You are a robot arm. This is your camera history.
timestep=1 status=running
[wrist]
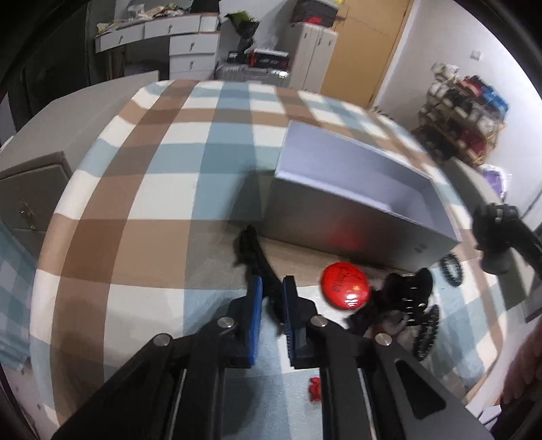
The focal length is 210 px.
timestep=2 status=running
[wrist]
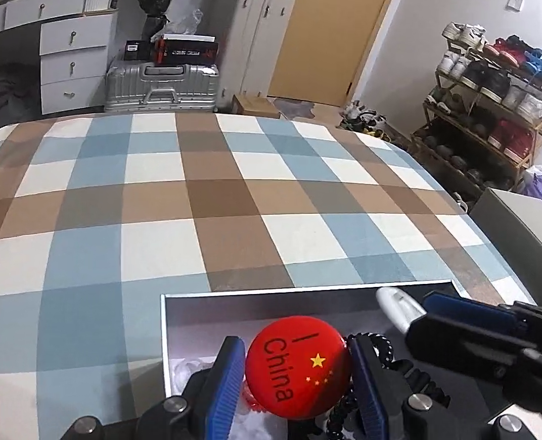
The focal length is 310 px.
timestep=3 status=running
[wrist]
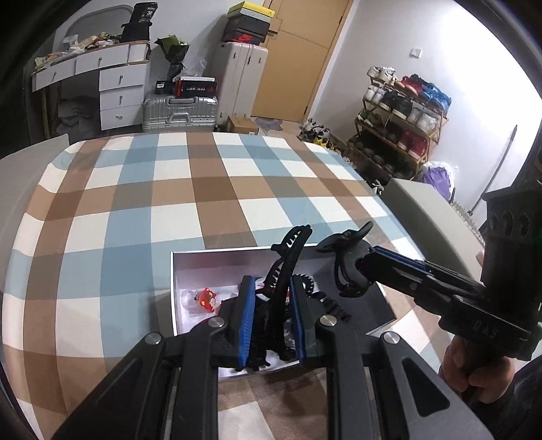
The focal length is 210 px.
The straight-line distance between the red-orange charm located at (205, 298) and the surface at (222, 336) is 10.3 cm.
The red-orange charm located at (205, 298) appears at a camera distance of 17.0 cm.
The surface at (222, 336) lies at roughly 7.5 cm from the camera.
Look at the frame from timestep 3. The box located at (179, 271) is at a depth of 16.1 cm.
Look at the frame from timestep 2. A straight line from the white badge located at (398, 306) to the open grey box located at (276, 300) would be 5.9 cm long.
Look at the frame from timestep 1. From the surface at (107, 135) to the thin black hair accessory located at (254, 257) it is 27.1 cm.
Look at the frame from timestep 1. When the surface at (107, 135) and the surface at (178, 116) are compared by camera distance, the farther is the surface at (178, 116).
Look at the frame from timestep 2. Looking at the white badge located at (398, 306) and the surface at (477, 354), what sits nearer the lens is the surface at (477, 354).
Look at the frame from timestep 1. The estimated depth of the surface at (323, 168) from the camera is 21.0 cm.
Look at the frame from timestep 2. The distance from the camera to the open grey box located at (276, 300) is 14.8 cm.
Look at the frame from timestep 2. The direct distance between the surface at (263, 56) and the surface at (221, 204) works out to 136.0 cm.
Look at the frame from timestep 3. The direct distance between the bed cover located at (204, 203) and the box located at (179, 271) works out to 14.2 cm.
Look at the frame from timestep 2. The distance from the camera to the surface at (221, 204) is 29.4 cm.
